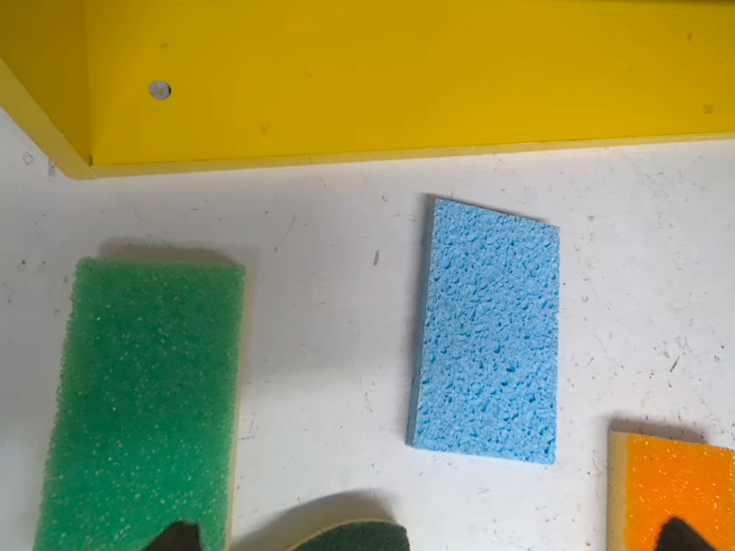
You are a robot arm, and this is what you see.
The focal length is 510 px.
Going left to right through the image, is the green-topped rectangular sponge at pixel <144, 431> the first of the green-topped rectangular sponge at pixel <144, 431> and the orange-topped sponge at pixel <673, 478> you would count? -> yes
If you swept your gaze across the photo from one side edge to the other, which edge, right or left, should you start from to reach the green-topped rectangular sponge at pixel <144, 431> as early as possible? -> left
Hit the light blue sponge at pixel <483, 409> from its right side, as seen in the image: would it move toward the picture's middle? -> yes
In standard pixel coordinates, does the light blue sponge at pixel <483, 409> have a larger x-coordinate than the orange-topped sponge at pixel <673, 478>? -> no
